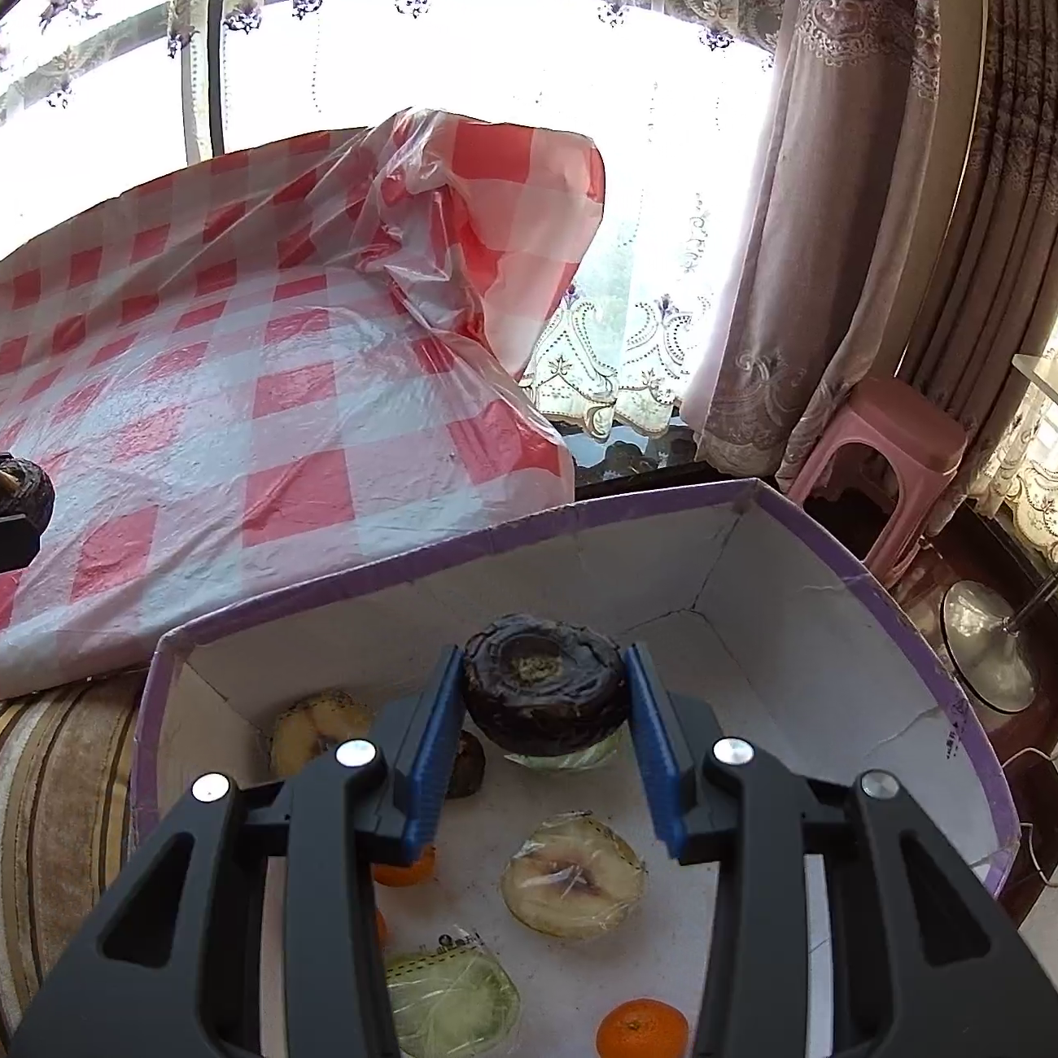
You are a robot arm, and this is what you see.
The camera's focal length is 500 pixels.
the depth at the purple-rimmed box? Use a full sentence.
In this image, the depth of the purple-rimmed box is roughly 27.8 centimetres.
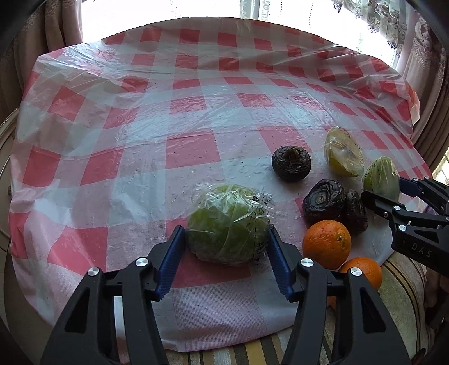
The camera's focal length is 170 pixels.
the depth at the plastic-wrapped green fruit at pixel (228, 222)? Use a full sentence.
In this image, the depth of the plastic-wrapped green fruit at pixel (228, 222) is roughly 9.8 centimetres.
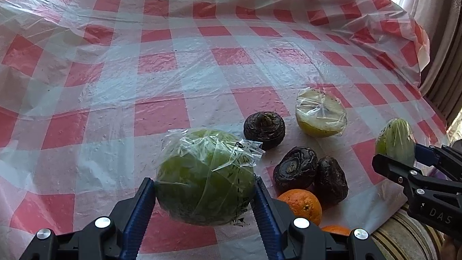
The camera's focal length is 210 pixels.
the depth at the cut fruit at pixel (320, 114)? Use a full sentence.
In this image, the depth of the cut fruit at pixel (320, 114) is roughly 18.6 centimetres.
